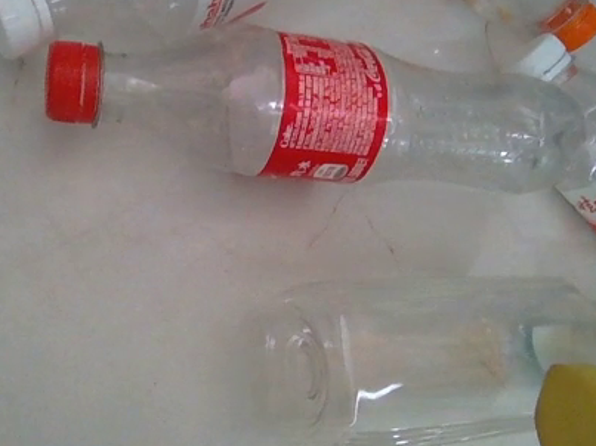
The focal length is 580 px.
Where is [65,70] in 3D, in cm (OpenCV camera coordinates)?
(-8.1, -5.4, 19.4)

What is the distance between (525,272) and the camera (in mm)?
323

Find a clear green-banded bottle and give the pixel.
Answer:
[456,362]

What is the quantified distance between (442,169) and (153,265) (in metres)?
0.133

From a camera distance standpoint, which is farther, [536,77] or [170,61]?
[536,77]

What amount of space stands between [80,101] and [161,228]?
6.5 centimetres

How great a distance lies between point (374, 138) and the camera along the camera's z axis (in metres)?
0.232

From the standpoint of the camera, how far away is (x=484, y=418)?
0.756 ft

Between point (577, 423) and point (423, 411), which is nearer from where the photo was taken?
point (577, 423)

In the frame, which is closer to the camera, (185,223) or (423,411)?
(423,411)

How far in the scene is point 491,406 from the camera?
0.231 metres

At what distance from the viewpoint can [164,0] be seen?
0.215 metres

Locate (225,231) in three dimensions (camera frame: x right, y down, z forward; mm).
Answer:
(-32, 3, 252)

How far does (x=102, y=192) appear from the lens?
0.232 m

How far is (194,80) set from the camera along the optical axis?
8.37 inches

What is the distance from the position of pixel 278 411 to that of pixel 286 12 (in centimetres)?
19.4

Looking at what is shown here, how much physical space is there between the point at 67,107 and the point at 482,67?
0.251 metres

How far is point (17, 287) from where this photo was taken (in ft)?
0.685
